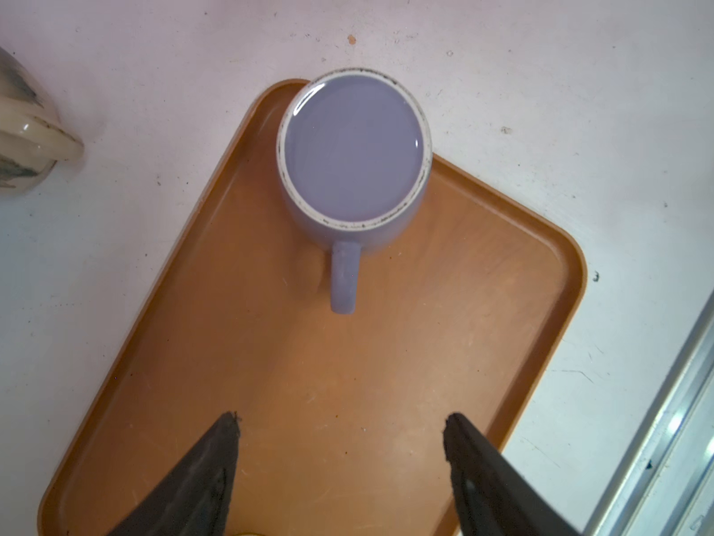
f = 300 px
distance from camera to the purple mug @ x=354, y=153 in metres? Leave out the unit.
0.142
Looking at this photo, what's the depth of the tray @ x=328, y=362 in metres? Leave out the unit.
0.223
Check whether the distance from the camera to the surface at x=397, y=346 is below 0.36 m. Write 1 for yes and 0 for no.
1
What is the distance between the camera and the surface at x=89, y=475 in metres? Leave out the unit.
0.219
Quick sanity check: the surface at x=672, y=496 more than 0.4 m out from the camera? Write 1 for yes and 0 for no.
0
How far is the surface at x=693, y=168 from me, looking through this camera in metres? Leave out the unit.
0.232
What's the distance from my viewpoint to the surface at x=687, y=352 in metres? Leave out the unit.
0.231
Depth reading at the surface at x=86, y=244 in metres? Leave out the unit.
0.223
